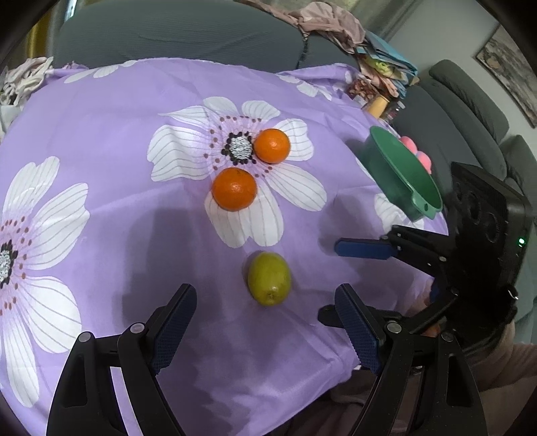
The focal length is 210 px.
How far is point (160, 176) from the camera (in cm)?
15.7
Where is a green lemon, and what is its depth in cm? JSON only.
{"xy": [269, 279], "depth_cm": 14.5}
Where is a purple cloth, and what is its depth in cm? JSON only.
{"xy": [117, 141], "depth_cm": 17.1}
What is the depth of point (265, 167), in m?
0.252
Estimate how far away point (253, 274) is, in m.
0.149
